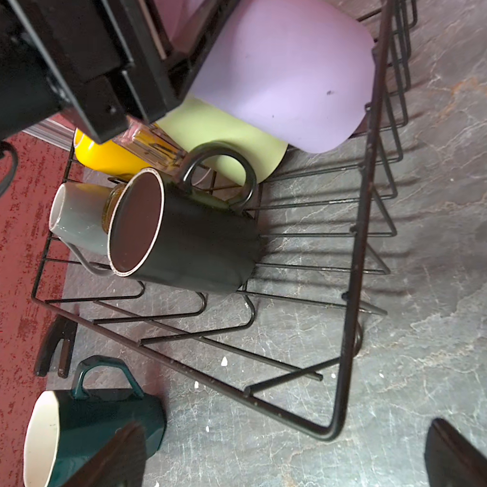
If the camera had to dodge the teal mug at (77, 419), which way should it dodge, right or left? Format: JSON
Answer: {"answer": "right"}
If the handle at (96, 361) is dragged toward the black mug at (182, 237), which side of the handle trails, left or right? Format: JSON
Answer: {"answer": "left"}
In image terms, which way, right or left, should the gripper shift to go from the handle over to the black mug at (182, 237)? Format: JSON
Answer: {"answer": "right"}
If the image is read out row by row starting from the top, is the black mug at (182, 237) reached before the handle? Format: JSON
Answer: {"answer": "yes"}
